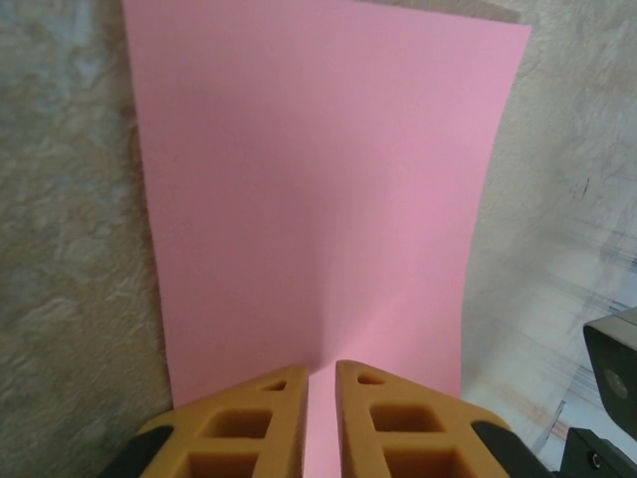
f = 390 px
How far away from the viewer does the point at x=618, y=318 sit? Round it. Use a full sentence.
The estimated depth of the point at x=618, y=318 from the camera is 14 cm.
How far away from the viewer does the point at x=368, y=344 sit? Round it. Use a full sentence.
The estimated depth of the point at x=368, y=344 from the camera is 11 cm.
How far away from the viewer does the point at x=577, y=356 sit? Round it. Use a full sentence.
The estimated depth of the point at x=577, y=356 from the camera is 48 cm.
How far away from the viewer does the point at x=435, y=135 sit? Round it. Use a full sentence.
The estimated depth of the point at x=435, y=135 from the camera is 9 cm.
